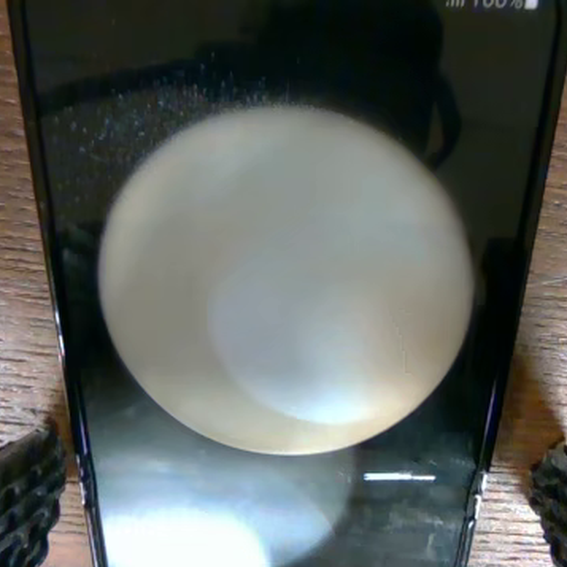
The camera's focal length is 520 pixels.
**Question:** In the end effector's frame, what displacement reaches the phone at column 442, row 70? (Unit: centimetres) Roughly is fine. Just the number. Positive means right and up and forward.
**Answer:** (2, 7, 1)

